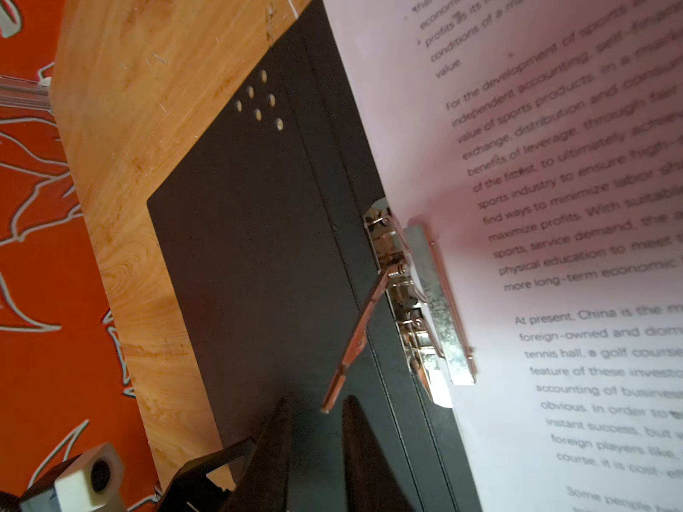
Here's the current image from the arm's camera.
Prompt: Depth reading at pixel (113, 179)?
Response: 35.6 centimeters

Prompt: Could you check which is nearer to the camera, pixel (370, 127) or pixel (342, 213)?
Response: pixel (370, 127)

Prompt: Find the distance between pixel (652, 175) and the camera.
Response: 9.4 centimeters

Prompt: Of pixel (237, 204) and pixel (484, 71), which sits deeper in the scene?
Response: pixel (237, 204)

